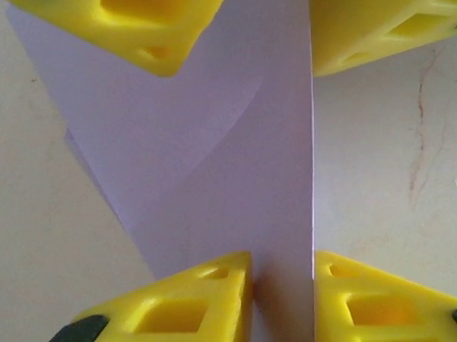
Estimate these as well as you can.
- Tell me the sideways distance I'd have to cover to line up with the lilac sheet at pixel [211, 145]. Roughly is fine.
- It's 21mm to the left.
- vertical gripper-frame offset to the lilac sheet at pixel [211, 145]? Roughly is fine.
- It's 11mm up.
